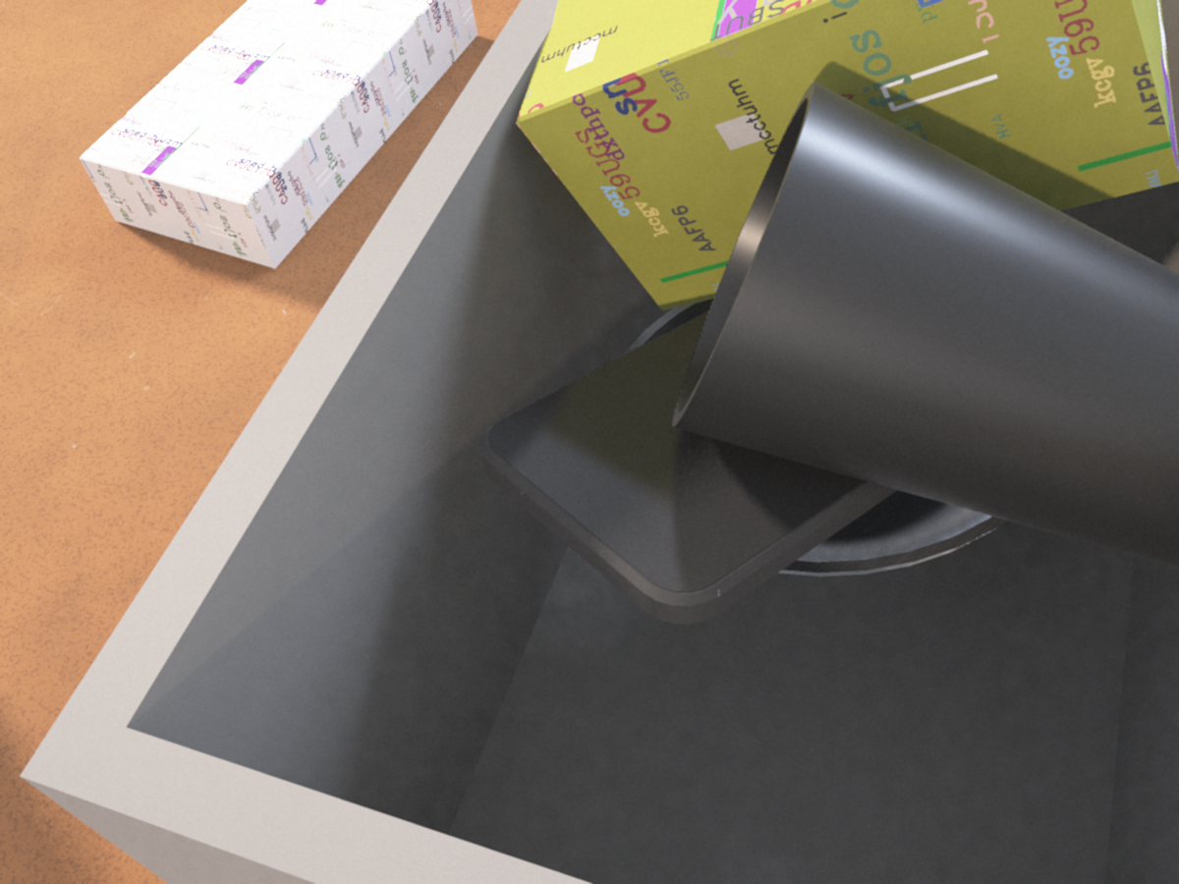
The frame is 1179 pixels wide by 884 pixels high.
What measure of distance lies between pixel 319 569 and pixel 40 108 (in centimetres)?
46.9

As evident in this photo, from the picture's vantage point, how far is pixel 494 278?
0.279 m

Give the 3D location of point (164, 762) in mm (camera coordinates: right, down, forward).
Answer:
(-65, 49, 173)

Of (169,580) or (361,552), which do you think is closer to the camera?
(169,580)

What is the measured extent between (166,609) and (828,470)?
0.130m

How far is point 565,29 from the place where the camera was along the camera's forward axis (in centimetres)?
27.5

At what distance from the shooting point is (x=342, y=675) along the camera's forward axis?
24.5cm

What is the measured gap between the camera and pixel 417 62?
21.22 inches

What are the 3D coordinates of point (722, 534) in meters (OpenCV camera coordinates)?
(0.026, 0.018, 0.221)

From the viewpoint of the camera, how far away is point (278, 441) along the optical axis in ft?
0.685

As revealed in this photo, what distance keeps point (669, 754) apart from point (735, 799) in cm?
2.3

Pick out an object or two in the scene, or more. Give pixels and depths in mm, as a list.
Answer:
- box (273,119): 493 mm

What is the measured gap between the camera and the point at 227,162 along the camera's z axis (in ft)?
1.569

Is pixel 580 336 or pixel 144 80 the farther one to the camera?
pixel 144 80

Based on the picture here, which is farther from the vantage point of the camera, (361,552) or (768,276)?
(361,552)

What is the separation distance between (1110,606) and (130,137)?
17.01 inches

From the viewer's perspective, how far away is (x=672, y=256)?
290 millimetres

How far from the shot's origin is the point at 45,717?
372 millimetres
